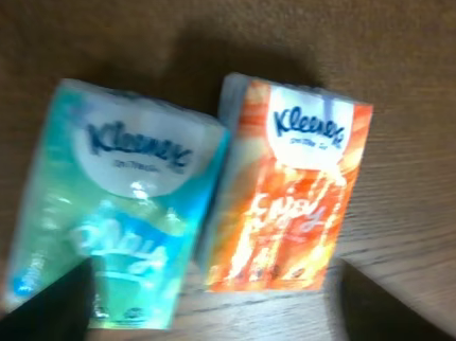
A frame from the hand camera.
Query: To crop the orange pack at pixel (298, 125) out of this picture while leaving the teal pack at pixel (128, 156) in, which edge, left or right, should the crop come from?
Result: Right
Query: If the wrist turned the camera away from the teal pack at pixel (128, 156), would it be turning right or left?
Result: Right
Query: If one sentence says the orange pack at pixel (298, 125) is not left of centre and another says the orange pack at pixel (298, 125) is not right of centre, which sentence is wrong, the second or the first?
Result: The second
